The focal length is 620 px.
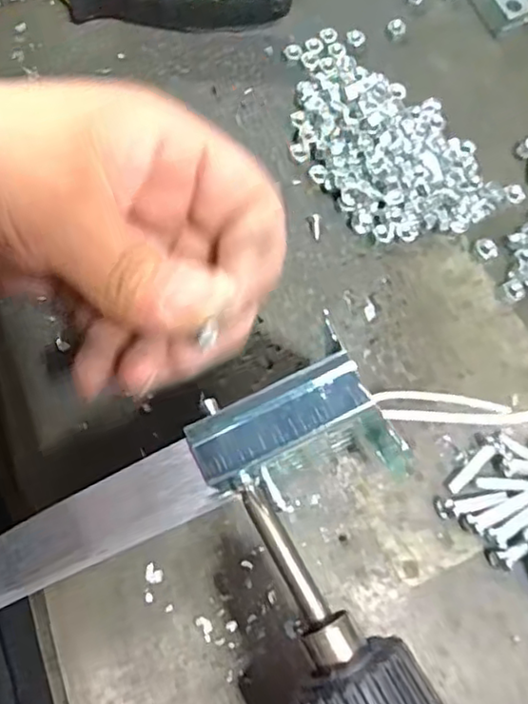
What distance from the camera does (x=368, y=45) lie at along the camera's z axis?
11.16 inches

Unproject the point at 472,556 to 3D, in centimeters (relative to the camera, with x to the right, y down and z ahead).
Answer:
(6.3, 6.3, 23.7)

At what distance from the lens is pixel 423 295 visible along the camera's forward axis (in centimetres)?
25.3

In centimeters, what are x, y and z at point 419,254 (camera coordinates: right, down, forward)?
(5.6, -4.2, 25.8)

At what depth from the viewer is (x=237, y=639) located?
21.9cm

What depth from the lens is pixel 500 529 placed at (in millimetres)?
233

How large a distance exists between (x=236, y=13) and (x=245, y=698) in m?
0.266

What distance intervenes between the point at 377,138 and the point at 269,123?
0.045 metres

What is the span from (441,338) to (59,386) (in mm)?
143

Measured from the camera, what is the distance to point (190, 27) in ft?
0.891

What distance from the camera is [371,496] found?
232 millimetres

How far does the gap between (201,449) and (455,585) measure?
0.121 meters

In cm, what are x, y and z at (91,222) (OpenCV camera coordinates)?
(-4.5, -3.4, 15.0)

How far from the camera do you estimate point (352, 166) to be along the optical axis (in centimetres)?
25.9

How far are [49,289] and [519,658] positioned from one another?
19.1cm

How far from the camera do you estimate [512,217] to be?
27.0 centimetres

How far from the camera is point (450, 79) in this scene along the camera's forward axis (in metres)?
0.289

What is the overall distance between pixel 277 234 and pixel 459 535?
127 millimetres
